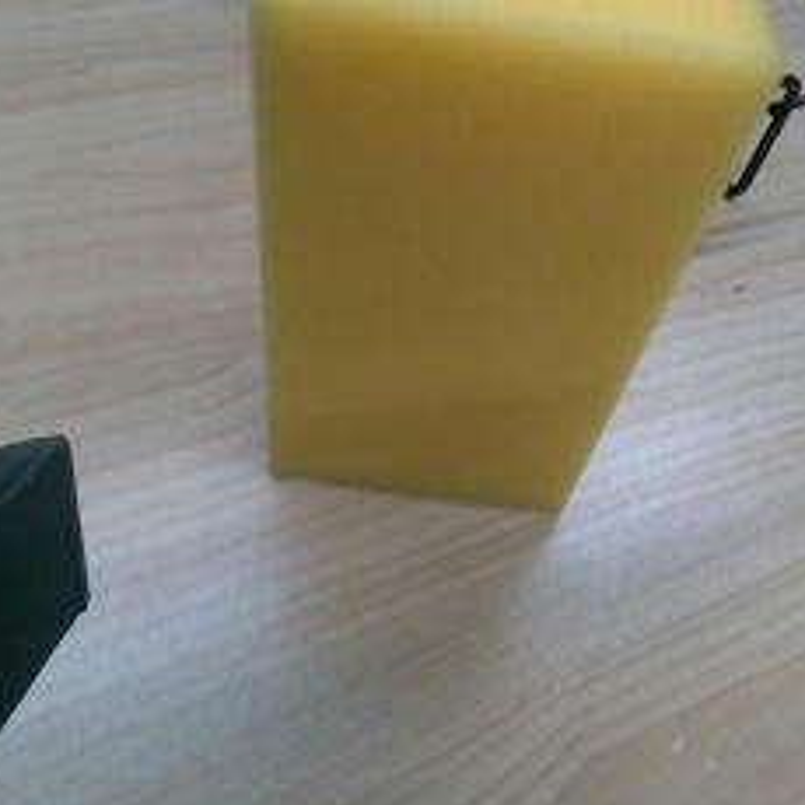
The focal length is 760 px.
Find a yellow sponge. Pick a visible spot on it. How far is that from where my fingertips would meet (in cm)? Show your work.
Where the fingertips would meet: at (443, 470), depth ~ 11.4 cm
Yellow sponge: at (505, 138), depth ~ 10.6 cm
Ahead = object depth - fingertip depth = 10.6 - 11.4 = -0.8 cm
Right of the fingertips ~ 0.8 cm
Down from the fingertips ~ -4.7 cm
Distance = sqrt(ahead**2 + right**2 + down**2) = sqrt((-0.8)**2 + 0.8**2 + (-4.7)**2) = 4.8 cm
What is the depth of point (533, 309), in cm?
13.0
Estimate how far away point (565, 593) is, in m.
0.168
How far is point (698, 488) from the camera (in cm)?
18.8
